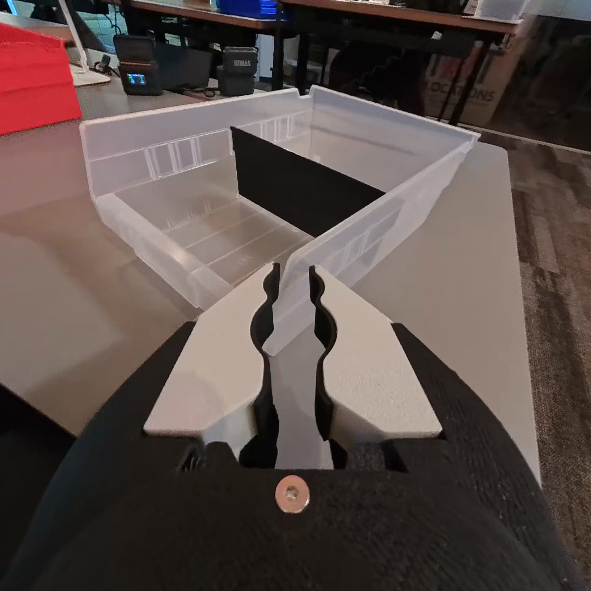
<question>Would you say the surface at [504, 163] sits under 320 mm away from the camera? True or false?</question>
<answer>false</answer>
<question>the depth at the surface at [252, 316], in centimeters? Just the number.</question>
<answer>9.8</answer>
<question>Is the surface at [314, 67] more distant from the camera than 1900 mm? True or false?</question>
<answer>true</answer>
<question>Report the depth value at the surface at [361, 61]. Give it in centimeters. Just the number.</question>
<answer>160.6</answer>
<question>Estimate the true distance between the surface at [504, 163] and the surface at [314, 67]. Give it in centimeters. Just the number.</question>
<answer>302.0</answer>
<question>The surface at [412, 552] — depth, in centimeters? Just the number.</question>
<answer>4.4</answer>
